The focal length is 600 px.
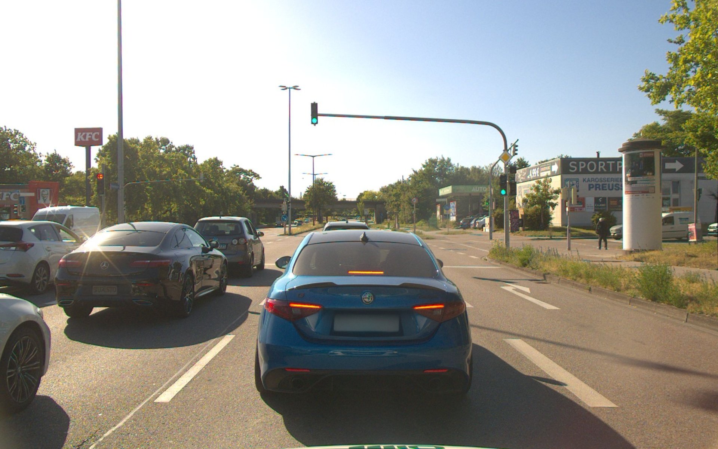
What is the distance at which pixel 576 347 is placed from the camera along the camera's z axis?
7.58 metres

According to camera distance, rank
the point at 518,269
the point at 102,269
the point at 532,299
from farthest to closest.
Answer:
1. the point at 518,269
2. the point at 532,299
3. the point at 102,269

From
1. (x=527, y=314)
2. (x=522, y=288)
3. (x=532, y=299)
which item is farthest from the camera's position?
(x=522, y=288)

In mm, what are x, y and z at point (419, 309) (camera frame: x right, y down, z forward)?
(417, 646, 4627)

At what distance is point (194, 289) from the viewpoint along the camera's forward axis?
9.74 meters

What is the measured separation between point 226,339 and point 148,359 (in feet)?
4.12

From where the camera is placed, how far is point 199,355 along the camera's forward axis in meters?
6.93

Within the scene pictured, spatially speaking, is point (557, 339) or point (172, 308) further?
point (172, 308)

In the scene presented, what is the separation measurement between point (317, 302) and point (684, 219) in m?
40.7

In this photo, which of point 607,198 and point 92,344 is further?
point 607,198

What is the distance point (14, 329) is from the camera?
4595 mm

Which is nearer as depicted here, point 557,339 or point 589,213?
point 557,339

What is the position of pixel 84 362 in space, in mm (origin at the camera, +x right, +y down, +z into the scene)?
(-2987, 1438, 6431)

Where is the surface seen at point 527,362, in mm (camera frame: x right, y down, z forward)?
(1829, 1514, 6775)

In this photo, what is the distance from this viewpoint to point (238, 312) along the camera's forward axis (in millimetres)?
10017

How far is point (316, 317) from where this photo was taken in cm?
460

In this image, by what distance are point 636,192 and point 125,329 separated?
1966cm

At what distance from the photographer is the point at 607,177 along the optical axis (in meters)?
55.7

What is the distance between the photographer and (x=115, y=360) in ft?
21.9

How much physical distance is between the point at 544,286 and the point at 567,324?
5.87m

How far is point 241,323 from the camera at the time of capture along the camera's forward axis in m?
8.97

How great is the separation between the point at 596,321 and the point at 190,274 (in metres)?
6.57

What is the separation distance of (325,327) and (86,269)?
5.24 meters
